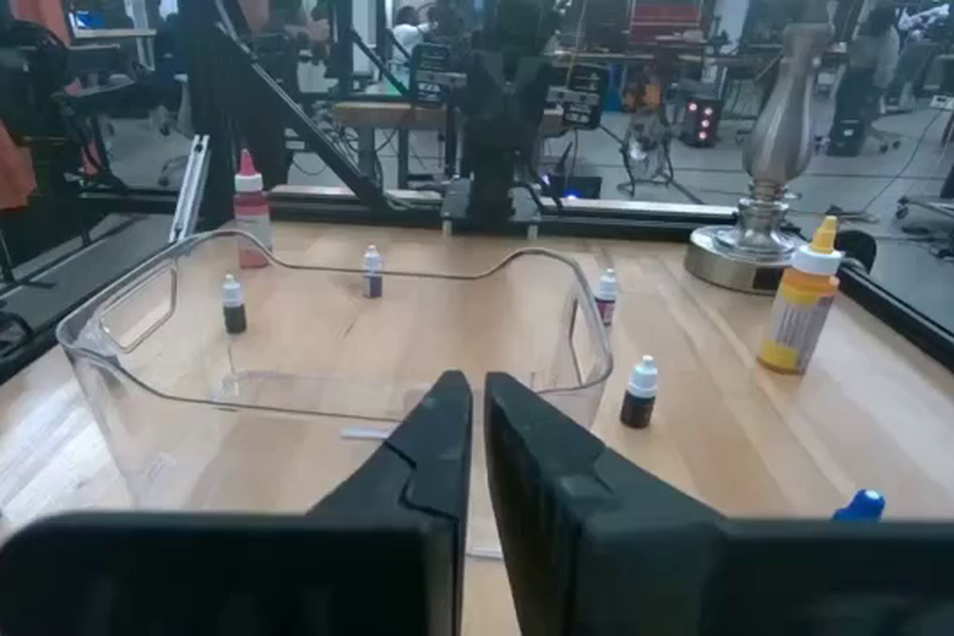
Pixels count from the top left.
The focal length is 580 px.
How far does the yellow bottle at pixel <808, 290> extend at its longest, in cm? Around 11.8 centimetres.
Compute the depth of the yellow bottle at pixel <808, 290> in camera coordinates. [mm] Around 408 millimetres.
